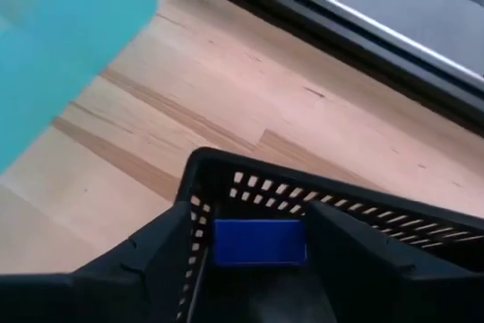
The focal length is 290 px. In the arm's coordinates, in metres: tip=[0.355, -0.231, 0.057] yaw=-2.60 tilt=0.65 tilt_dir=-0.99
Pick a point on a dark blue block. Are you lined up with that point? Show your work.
Dark blue block: at (253, 241)
Where the gripper would land if it went straight down: (254, 211)
Offset right in the picture ≈ -0.001 m
Offset up in the picture ≈ -0.011 m
Picture right, in the arm's axes = (cos(yaw), sin(yaw)) = (cos(-2.60), sin(-2.60)) = (-0.857, -0.516)
Picture up, in the arm's axes = (-sin(yaw), cos(yaw)) = (0.516, -0.857)
Move = offset right × picture right + offset up × picture up = -0.001 × (-0.857, -0.516) + (-0.011) × (0.516, -0.857) = (-0.005, 0.010) m
Goal = tip + move = (0.355, -0.231) + (-0.005, 0.010) = (0.350, -0.221) m
Length of the move = √((-0.005)² + 0.010²) = 0.011 m
Lined up (within 0.02 m)? 0.011 < 0.02, so yes
